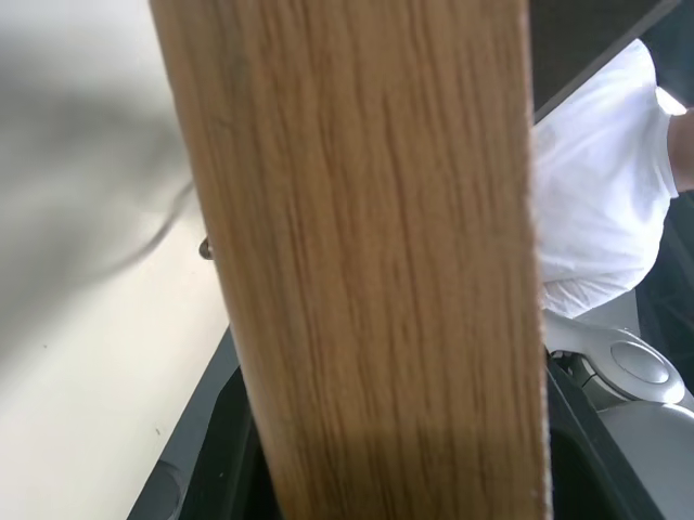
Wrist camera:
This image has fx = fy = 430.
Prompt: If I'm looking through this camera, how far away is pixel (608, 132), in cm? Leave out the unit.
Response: 78.1

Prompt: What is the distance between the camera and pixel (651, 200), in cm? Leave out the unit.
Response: 80.5

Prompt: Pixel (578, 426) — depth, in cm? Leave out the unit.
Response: 6.6

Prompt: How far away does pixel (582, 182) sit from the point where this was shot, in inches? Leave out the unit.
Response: 31.2

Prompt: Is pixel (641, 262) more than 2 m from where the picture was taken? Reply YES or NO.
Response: NO

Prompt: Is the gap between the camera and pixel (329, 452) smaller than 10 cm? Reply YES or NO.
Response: YES

